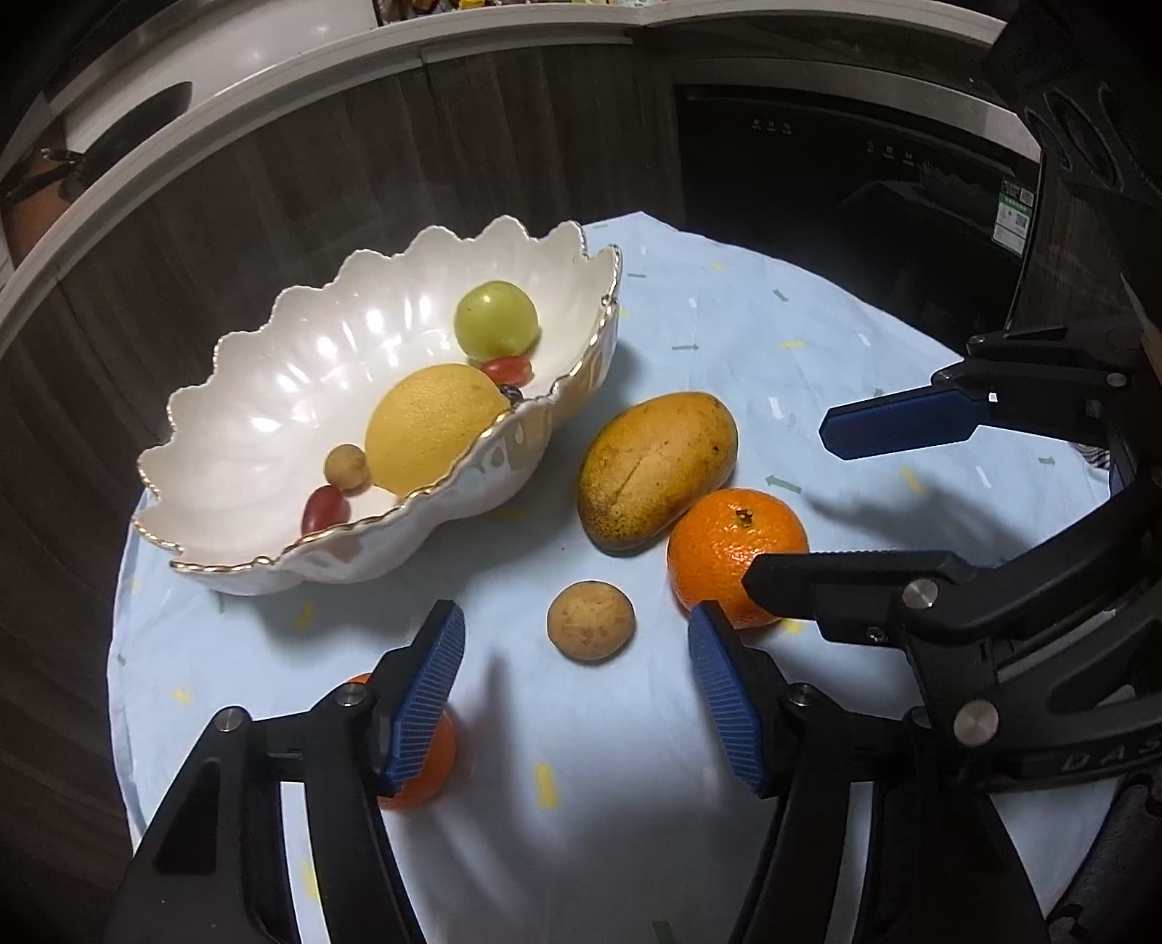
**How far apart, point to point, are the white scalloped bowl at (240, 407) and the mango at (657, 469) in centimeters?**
27

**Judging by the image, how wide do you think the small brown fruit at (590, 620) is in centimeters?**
3

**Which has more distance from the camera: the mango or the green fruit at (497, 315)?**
green fruit

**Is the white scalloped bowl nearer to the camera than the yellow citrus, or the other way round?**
yellow citrus

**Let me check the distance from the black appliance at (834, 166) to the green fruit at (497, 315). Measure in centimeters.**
76

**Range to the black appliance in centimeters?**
53

